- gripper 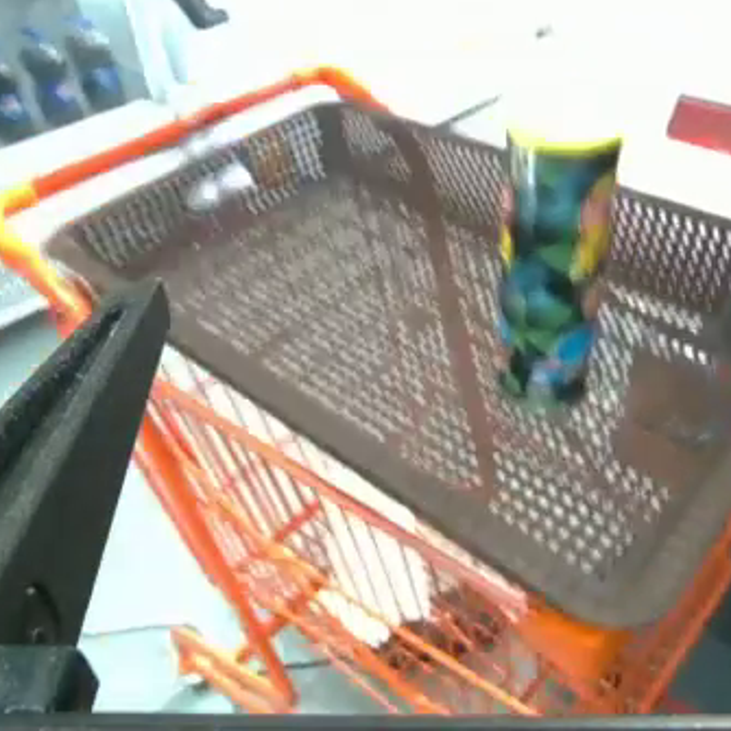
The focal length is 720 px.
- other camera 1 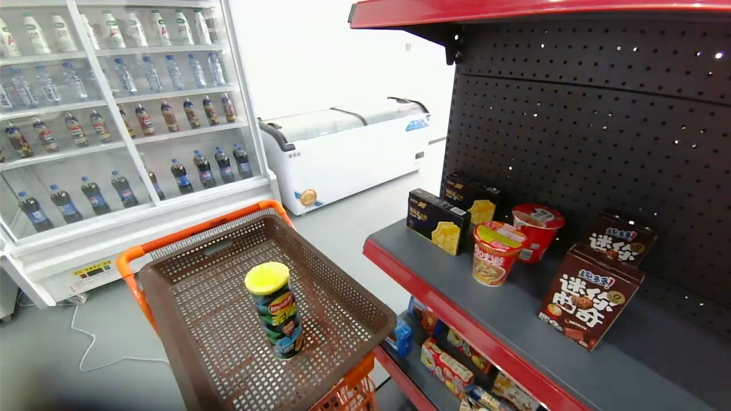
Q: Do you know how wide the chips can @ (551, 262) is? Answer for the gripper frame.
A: 2.2 in.
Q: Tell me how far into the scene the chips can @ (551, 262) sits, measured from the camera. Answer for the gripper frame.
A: 17.0 in.
